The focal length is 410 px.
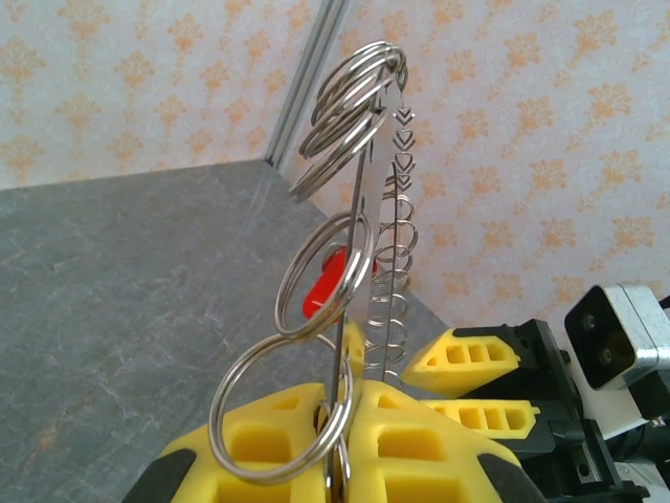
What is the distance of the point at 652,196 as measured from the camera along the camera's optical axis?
0.563 metres

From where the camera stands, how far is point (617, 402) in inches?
8.08

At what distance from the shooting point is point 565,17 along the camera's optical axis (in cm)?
57.0

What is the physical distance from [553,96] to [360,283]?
667 mm

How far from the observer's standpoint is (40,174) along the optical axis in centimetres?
57.6

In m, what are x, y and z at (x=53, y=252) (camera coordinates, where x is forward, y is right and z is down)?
(0.497, -0.336, -0.001)

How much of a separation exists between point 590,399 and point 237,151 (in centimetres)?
77.5

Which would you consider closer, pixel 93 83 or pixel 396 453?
pixel 396 453

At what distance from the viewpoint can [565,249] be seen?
0.643 meters

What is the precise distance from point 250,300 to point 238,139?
1.327 ft

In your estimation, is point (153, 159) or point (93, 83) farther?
point (153, 159)

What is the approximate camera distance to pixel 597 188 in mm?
599

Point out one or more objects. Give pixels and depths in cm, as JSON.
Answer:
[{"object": "disc", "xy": [361, 209], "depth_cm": 7.4}]

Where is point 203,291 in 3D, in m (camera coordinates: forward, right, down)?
(0.548, -0.168, 0.052)

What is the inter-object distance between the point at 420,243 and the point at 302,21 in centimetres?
46.6

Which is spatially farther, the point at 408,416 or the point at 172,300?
the point at 172,300

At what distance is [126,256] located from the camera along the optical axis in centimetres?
53.8

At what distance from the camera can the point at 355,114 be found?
0.079 meters
